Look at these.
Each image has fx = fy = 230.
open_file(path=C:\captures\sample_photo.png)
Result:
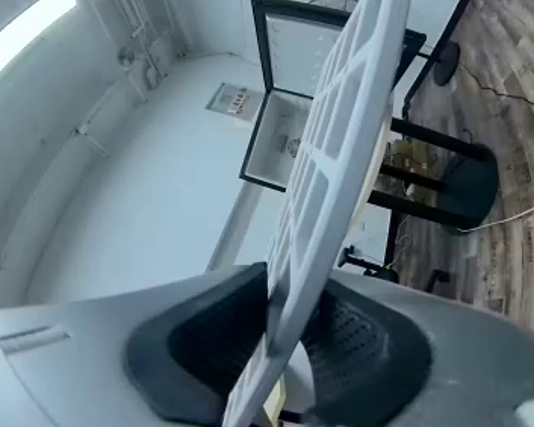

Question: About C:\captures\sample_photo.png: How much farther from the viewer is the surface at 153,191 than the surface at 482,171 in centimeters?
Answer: 102 centimetres

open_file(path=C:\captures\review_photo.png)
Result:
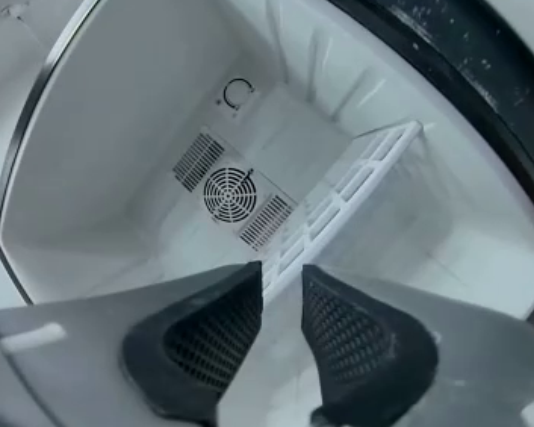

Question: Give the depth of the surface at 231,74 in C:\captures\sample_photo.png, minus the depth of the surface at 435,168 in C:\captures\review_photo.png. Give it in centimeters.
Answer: 213 centimetres

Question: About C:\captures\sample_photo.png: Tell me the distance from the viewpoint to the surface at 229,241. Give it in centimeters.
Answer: 186 centimetres

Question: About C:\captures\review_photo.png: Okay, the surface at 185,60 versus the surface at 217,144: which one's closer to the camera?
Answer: the surface at 185,60

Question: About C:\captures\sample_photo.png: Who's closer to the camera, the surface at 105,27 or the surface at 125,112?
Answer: the surface at 105,27

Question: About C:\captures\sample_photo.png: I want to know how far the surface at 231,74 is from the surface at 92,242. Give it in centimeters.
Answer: 225 centimetres

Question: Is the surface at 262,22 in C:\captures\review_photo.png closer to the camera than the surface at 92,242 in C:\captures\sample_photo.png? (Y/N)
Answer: Y

